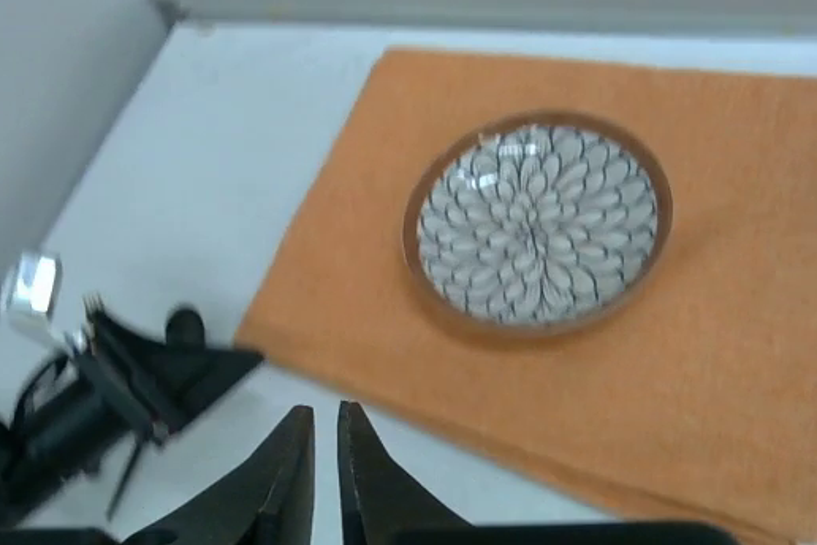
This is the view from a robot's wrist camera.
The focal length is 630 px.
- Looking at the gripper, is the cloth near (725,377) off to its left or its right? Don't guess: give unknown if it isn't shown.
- Right
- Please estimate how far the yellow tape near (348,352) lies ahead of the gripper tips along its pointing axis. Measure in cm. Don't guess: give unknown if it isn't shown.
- unknown
